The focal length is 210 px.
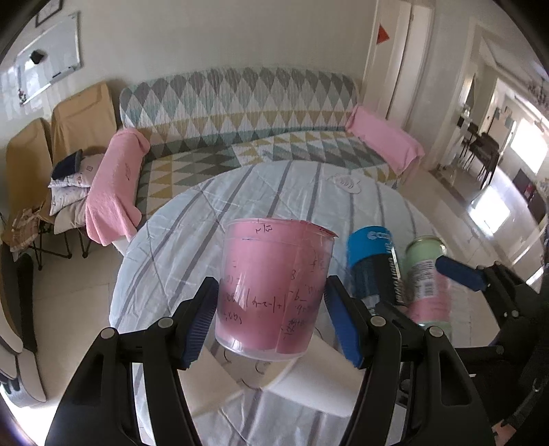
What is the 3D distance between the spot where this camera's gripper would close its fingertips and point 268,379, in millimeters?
98

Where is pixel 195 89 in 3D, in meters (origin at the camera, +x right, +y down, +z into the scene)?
(-0.405, -0.743, 0.924)

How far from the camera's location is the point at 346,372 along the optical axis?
13.6 cm

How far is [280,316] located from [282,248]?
0.031 metres

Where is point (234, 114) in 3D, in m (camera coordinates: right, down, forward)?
(-0.199, -0.638, 1.075)

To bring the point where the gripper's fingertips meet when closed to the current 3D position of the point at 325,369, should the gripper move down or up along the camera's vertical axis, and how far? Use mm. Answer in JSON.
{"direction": "down", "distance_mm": 79}

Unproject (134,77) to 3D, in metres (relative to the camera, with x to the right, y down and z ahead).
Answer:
(-0.790, -0.867, 0.808)

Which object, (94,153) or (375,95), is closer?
(94,153)

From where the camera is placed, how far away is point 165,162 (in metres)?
0.993

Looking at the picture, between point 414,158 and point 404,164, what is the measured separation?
8.2 centimetres

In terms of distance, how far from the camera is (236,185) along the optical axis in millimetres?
359

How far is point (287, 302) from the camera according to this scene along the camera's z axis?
0.091m

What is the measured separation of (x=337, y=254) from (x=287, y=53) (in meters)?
1.408

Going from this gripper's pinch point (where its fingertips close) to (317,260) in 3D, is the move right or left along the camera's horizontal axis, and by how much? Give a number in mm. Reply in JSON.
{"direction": "right", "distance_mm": 23}

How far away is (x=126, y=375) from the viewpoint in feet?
0.162

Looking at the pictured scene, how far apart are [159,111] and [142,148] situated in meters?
0.221

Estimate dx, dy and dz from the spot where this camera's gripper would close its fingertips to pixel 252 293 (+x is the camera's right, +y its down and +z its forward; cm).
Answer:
(-0.7, -0.5, -3.9)

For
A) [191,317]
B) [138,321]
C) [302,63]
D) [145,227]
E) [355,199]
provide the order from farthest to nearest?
[302,63]
[355,199]
[145,227]
[138,321]
[191,317]

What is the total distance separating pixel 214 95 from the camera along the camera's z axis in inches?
38.54

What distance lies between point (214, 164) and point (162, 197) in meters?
0.317

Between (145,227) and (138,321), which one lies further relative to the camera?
(145,227)

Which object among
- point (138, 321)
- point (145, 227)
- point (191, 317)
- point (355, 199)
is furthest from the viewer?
point (355, 199)

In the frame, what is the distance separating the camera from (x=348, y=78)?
1227mm

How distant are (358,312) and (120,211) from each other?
757mm

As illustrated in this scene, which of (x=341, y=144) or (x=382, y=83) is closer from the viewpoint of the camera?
(x=341, y=144)

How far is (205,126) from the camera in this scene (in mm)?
1054

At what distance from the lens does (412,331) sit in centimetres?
6.5
